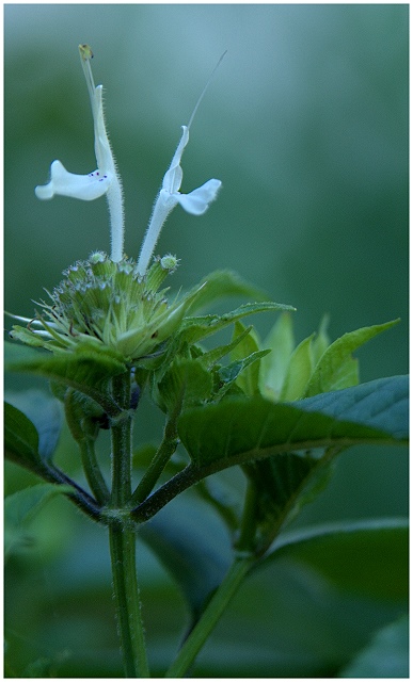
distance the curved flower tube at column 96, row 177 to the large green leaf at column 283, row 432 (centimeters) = 5
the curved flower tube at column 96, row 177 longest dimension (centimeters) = 3
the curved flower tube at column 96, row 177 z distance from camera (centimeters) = 18
